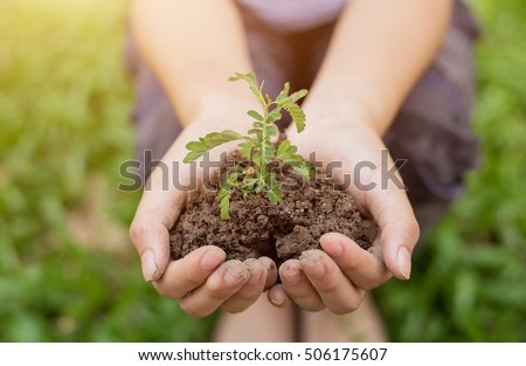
[INFO] pixel 257,280 z distance from camera (meters): 0.667
[INFO] the green sprout z distance from camera (meters): 0.681
[INFO] pixel 217,116 z distance from camera (meters): 0.763
[INFO] the small plant stem z distance from camera (meters): 0.681
[INFO] pixel 161,53 z distance from camera (meters): 0.839
